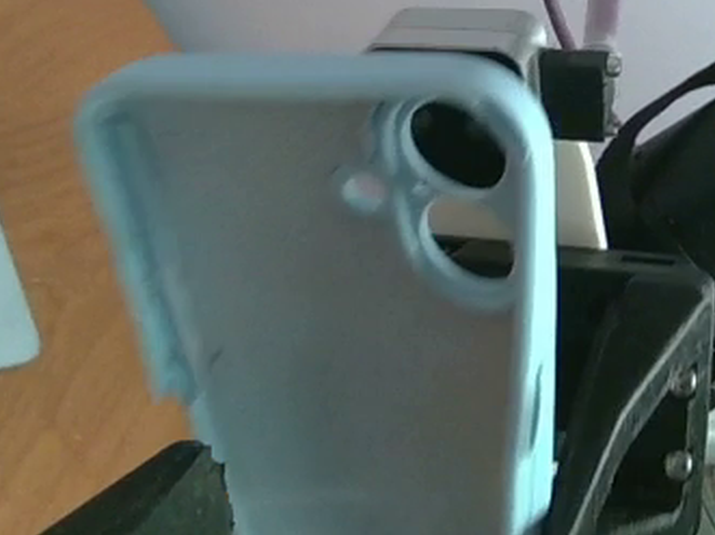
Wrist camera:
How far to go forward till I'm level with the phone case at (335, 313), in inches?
1.6 inches
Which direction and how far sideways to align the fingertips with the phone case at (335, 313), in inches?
1.0 inches left
